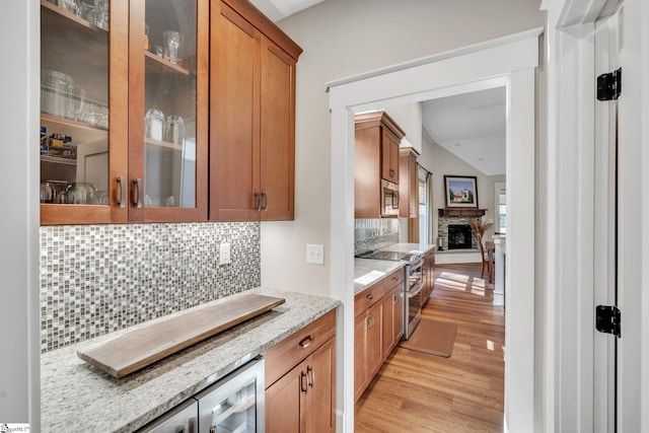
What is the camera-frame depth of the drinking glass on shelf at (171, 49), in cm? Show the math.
Edge pixels: (172, 30), (173, 63)
Physical span across the view ~ 14.3 cm
Apparent span = sqrt((173 - 172)**2 + (63 - 30)**2) = 33 px
Focal length ~ 300 px
Depth = focal length * physical span / apparent span = 300 * 14.3 / 33 = 130.0 cm
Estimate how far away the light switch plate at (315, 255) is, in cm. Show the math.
Edge pixels: (315, 243), (315, 264)
Physical span across the view ~ 12.9 cm
Apparent span = 264 - 243 = 21 px
Depth = focal length * physical span / apparent span = 300 * 12.9 / 21 = 184.3 cm
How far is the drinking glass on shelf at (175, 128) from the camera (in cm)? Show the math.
Edge pixels: (175, 115), (175, 144)
Physical span across the view ~ 12.5 cm
Apparent span = 144 - 115 = 29 px
Depth = focal length * physical span / apparent span = 300 * 12.5 / 29 = 129.3 cm
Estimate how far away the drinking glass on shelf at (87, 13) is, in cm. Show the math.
Edge pixels: (82, 1), (92, 23)
Physical span across the view ~ 8.0 cm
Apparent span = sqrt((92 - 82)**2 + (23 - 1)**2) = 24 px
Depth = focal length * physical span / apparent span = 300 * 8.0 / 24 = 100.0 cm
